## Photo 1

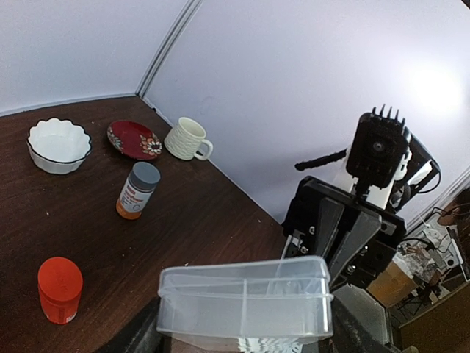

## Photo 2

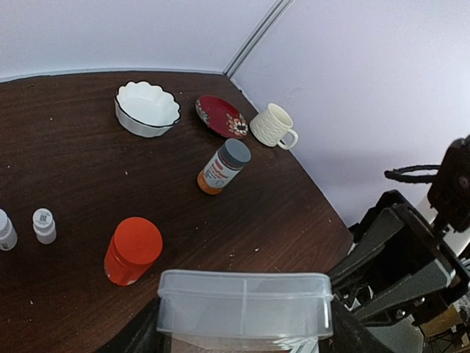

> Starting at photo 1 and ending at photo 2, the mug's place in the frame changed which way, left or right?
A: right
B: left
A
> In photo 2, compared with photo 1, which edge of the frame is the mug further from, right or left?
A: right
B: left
B
